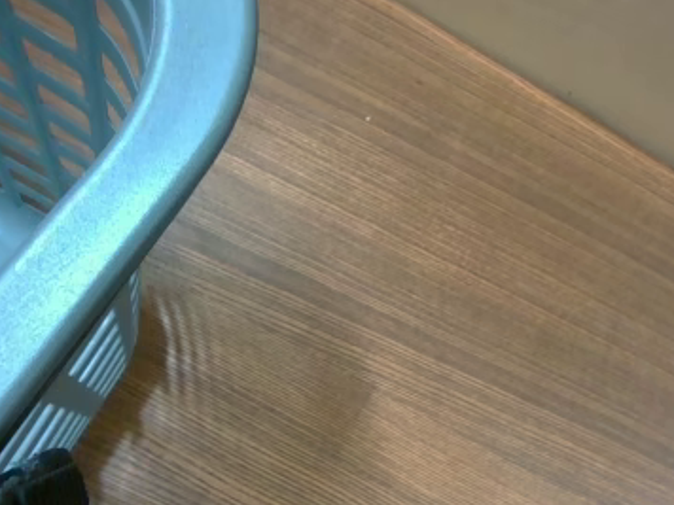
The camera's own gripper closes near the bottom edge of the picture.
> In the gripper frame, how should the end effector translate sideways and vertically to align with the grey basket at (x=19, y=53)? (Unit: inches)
Left 5.1 inches; up 1.8 inches.
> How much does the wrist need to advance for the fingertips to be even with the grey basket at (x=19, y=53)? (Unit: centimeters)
Approx. 15.0 centimeters.
